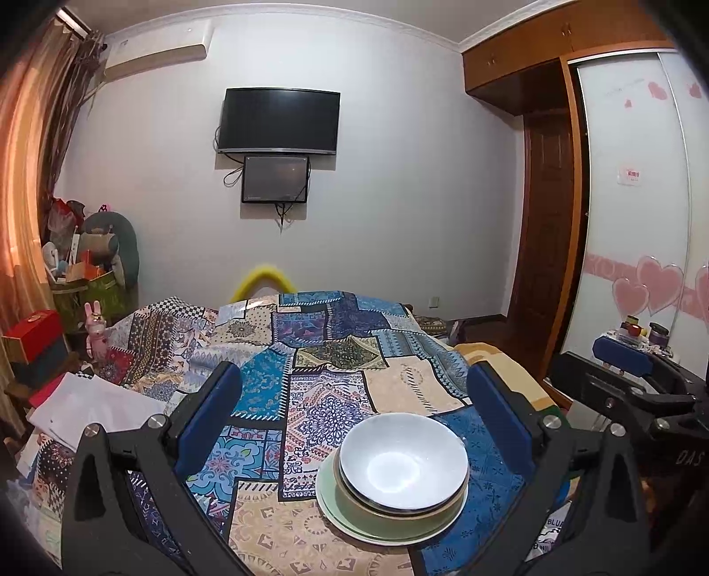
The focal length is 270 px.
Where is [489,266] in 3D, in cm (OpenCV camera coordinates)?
(119.9, -18.1, 221.6)

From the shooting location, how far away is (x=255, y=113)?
1306 mm

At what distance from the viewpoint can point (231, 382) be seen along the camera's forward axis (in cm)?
9.9

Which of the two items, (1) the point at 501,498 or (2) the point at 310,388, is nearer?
(1) the point at 501,498

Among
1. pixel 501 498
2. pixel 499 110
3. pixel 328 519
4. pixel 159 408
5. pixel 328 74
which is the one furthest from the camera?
pixel 499 110

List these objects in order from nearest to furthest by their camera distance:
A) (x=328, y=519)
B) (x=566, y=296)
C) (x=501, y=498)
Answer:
(x=328, y=519) → (x=501, y=498) → (x=566, y=296)

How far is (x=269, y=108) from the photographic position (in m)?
1.321

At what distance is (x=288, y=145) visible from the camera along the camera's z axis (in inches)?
56.24

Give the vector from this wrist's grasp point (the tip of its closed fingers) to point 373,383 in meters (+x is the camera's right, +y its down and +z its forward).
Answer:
(0.039, 0.172, 0.422)

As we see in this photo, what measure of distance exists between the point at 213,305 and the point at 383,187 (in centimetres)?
137.2

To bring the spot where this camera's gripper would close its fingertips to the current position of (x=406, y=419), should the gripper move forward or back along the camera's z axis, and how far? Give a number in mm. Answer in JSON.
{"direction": "forward", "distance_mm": 186}

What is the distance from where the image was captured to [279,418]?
44.7cm

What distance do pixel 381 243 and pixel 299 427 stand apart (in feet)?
5.077

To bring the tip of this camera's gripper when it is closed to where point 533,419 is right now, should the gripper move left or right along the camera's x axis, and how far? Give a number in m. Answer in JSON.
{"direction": "right", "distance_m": 0.056}

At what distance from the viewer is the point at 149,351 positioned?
0.762 metres

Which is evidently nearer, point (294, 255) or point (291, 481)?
point (291, 481)

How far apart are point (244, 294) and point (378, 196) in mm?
1083

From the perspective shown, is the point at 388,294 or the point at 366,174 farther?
the point at 388,294

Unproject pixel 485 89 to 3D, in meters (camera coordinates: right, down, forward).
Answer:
(1.023, -1.550, 1.548)

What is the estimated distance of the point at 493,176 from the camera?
6.516ft

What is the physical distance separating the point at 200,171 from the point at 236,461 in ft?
5.318

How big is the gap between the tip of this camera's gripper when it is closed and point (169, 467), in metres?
0.097

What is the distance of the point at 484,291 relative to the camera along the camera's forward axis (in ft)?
7.462

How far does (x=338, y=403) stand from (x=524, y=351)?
6.969 feet

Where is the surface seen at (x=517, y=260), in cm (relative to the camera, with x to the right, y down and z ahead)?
(149.5, -24.0, 218.1)

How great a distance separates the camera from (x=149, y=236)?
4.441 ft

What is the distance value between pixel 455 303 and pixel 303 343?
5.746ft
